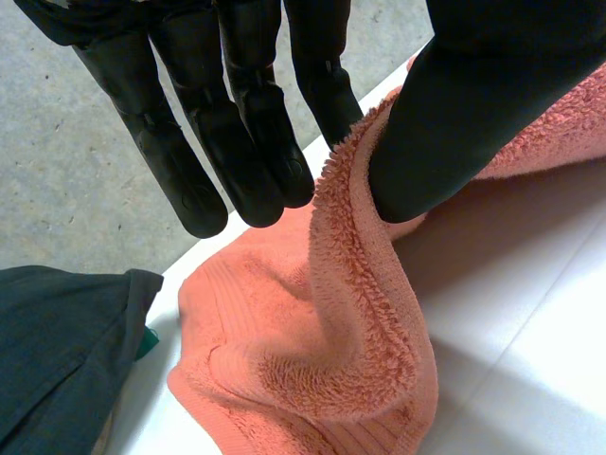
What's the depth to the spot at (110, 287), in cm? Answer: I'd estimate 32.0 cm.
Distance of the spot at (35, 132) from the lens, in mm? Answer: Around 514 mm.
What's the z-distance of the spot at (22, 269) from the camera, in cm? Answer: 34.2 cm or so.
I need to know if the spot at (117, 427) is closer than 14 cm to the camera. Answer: no
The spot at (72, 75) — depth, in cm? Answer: Maybe 52.5 cm.
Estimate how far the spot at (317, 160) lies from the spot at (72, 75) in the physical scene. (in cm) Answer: It comes to 37.5 cm.
